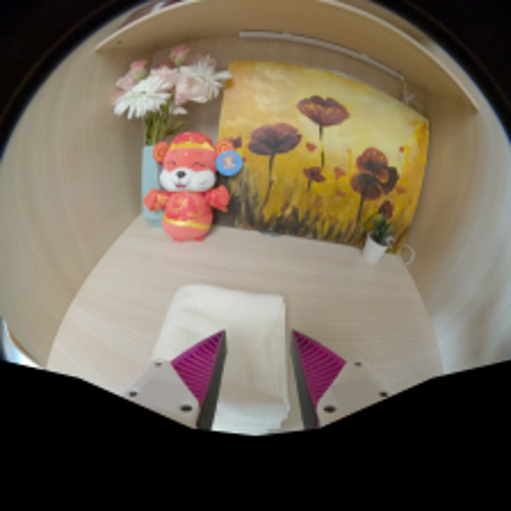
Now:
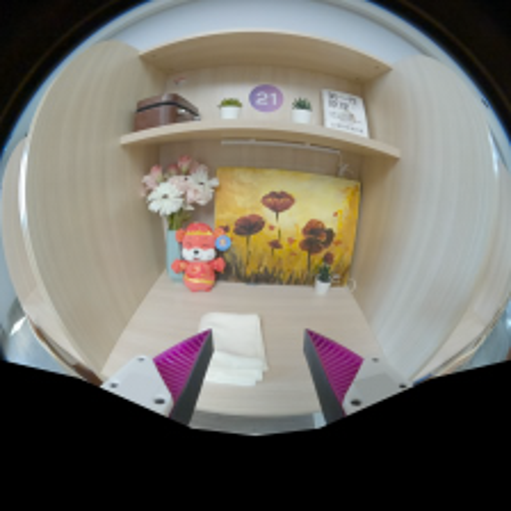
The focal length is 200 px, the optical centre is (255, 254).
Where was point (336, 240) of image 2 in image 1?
[399, 186]
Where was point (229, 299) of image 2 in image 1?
[232, 257]
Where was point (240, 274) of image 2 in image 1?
[253, 217]
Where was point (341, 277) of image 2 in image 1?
[396, 240]
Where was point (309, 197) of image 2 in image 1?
[368, 115]
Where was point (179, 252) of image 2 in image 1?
[156, 177]
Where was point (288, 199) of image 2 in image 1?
[339, 111]
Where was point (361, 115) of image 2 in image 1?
out of view
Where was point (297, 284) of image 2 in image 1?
[339, 241]
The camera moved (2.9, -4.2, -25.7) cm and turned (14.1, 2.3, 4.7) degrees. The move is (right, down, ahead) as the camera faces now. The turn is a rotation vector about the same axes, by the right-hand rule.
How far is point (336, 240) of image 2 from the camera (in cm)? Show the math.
In image 1: (399, 186)
Lens distortion: too large to triangulate
Estimated depth ~ 65.2 cm
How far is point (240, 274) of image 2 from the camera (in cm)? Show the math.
In image 1: (253, 217)
Lens distortion: small
Without the rotation = (253, 217) rotated by (-14.1, -2.3, -4.7) degrees = (244, 267)
Shift in y = 267 - 274 = -7 px, too small to triangulate
Estimated depth ~ 69.6 cm
